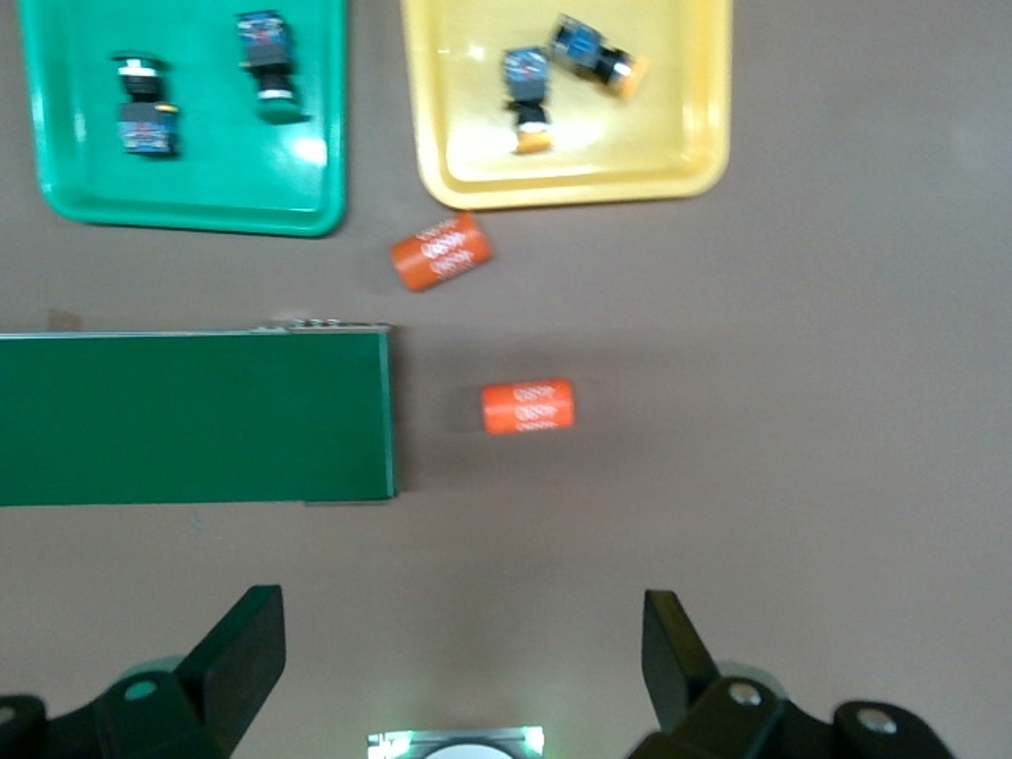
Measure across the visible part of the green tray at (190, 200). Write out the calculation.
True size: about 25.7 cm
Edge pixels: (32, 118), (347, 118)
Size in the image = 347 - 32 = 315 px
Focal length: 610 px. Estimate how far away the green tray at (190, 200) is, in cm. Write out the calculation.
Distance = focal length * true size / size in the image = 610 * 25.7 / 315 = 49.8 cm
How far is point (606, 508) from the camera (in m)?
0.63
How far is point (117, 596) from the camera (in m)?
0.63
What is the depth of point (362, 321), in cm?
57.5
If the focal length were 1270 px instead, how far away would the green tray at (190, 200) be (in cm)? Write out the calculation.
Distance = focal length * true size / size in the image = 1270 * 25.7 / 315 = 103.6 cm
